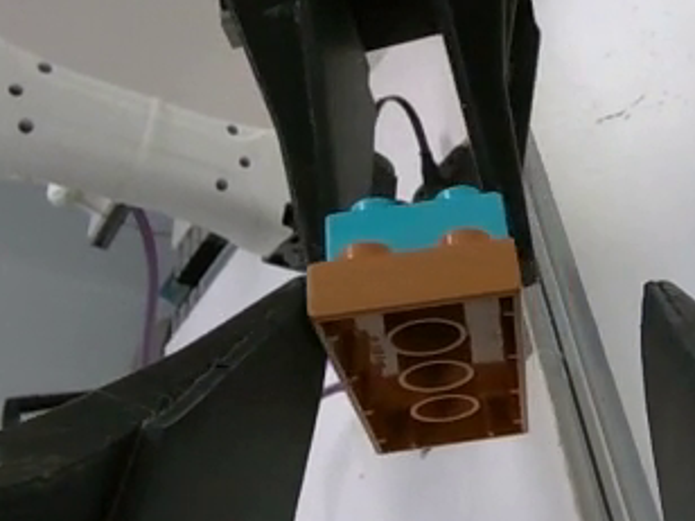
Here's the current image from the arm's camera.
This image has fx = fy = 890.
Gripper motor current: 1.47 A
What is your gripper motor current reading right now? It reads 1.47 A.
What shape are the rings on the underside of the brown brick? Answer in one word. Round
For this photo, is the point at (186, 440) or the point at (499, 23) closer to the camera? The point at (186, 440).
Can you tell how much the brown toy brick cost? No, the photo can't show its price.
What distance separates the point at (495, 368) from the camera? 15.4 cm.
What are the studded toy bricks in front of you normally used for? Building things in play
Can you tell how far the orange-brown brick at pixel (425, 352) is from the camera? 14.4 cm.
